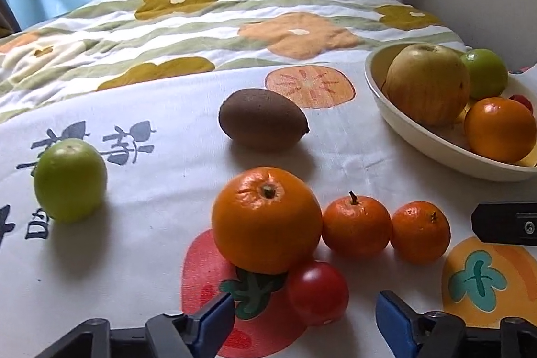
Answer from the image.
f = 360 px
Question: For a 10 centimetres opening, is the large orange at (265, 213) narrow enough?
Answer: Yes

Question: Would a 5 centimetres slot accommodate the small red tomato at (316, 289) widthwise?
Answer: Yes

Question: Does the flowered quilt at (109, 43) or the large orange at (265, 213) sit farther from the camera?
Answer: The flowered quilt

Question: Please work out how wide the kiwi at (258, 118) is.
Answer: 6.2 centimetres

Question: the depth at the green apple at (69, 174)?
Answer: 17.8 centimetres

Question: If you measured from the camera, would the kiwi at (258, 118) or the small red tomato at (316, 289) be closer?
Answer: The small red tomato

